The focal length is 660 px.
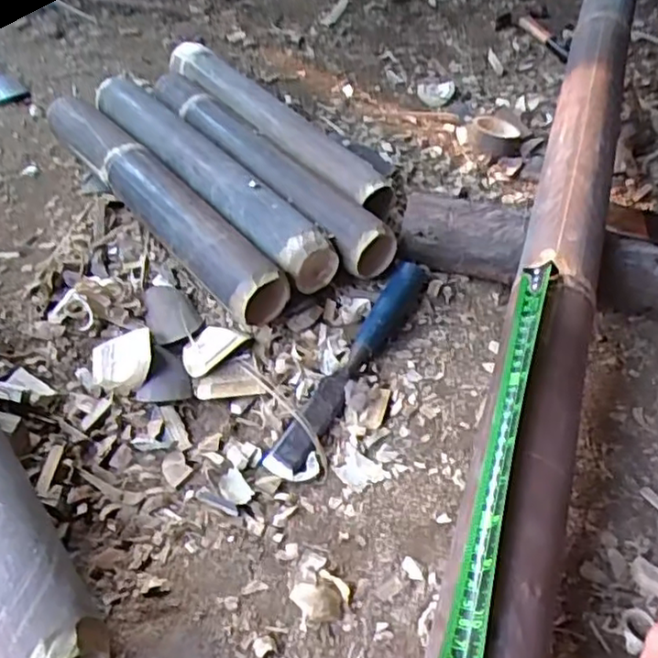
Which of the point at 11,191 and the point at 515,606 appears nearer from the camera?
the point at 515,606

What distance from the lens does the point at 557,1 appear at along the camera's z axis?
1.200 meters

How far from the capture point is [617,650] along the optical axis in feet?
1.327

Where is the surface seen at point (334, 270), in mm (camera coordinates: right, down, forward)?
(5, -51, 574)

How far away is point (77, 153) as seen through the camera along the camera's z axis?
0.687m

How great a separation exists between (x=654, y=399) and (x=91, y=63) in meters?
0.779

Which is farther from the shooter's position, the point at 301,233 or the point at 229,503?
the point at 301,233

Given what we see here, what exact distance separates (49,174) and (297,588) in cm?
52.6

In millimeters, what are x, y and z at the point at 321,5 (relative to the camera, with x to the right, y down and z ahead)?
(-12, -516, 1050)

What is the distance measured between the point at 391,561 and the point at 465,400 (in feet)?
0.494

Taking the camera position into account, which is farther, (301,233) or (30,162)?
(30,162)

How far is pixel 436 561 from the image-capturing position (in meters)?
0.432

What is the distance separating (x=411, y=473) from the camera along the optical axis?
1.577ft

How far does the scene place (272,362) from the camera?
0.537 meters

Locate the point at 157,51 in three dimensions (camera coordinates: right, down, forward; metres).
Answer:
(-0.239, -0.385, 0.913)

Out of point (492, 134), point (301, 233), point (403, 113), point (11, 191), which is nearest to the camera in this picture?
point (301, 233)

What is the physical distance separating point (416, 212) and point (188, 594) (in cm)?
37.4

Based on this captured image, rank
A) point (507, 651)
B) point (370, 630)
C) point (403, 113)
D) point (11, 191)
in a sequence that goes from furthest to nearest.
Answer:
point (403, 113), point (11, 191), point (370, 630), point (507, 651)

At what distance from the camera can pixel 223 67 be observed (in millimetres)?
775

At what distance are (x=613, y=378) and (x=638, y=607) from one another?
0.650 ft

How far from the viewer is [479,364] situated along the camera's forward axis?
1.818 feet

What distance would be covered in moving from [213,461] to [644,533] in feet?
1.005

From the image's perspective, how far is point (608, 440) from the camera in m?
0.510
